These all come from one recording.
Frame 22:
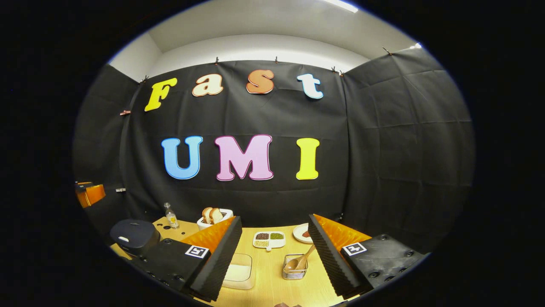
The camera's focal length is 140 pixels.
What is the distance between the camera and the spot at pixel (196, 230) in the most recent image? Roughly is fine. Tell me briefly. I'd estimate 60 centimeters.
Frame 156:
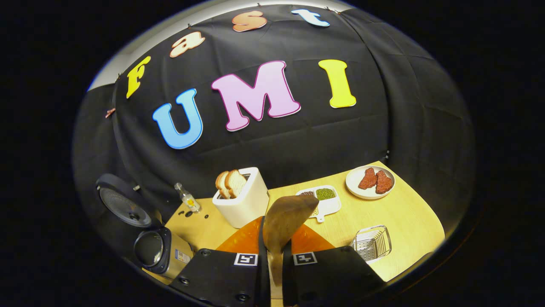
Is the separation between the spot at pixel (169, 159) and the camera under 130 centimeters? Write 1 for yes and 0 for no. 1
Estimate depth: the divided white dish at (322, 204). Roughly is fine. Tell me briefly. Estimated at 43 centimeters.
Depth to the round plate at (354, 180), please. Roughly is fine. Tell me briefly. I'd say 48 centimeters.
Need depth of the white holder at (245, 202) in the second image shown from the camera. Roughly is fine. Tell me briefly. Close to 37 centimeters.
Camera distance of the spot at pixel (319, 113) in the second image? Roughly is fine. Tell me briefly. That's 58 centimeters.
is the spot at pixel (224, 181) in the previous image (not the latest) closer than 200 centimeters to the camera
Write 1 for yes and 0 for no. 1
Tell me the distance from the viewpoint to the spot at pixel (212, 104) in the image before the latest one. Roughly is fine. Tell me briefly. Its depth is about 76 centimeters.
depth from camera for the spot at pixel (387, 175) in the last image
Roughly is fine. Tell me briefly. About 40 centimeters from the camera.
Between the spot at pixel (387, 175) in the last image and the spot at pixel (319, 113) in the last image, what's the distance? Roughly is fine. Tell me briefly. 44 centimeters or so.
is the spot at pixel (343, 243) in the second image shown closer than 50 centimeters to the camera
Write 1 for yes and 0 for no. 1
